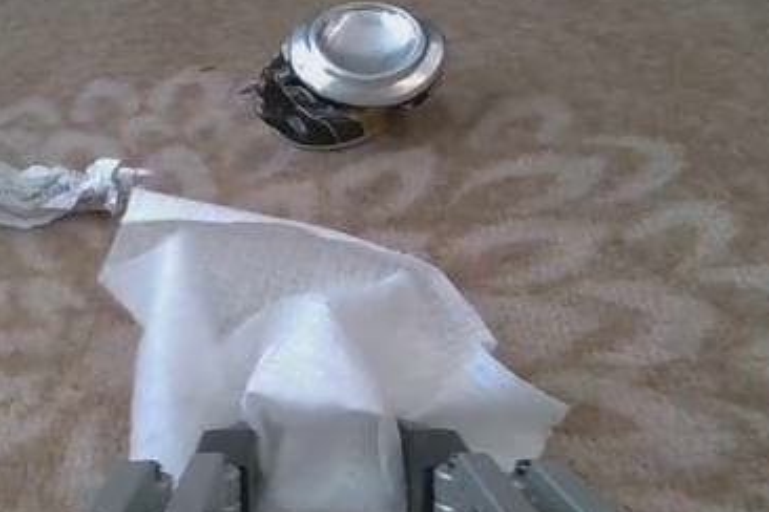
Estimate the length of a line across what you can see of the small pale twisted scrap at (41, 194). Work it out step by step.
Physical size ≈ 2.4 cm
Edge pixels: (41, 167), (42, 226)
Size in the image = √((42 - 41)² + (226 - 167)²) = 59 px
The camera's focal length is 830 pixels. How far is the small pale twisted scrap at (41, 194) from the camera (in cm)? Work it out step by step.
Distance from the camera = focal length · physical size / size in the image = 830 · 2.4 / 59 = 33.8 cm
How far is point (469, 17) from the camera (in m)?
0.456
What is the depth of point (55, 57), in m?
0.471
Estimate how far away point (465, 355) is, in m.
0.218
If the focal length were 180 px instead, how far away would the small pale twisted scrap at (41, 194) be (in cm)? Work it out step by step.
Distance from the camera = focal length · physical size / size in the image = 180 · 2.4 / 59 = 7.3 cm
